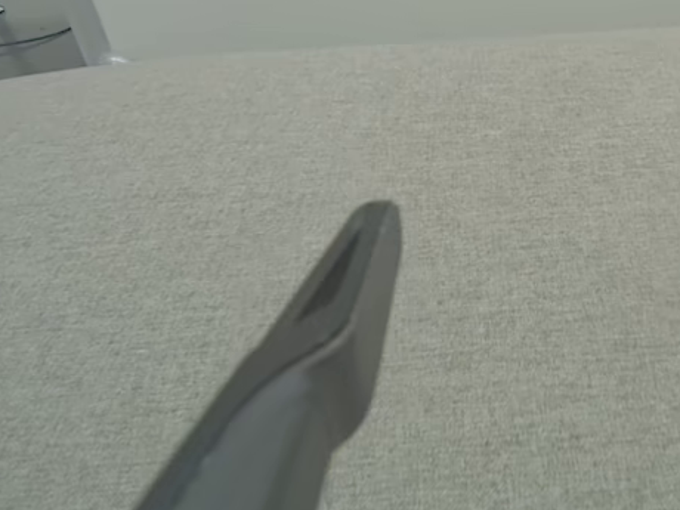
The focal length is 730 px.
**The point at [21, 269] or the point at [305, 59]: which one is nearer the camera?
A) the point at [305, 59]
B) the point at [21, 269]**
B

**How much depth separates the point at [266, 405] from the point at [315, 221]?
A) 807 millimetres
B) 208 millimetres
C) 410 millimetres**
B

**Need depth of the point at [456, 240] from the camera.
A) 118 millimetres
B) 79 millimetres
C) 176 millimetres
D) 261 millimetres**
D

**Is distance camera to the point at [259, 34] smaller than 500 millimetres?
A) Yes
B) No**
B

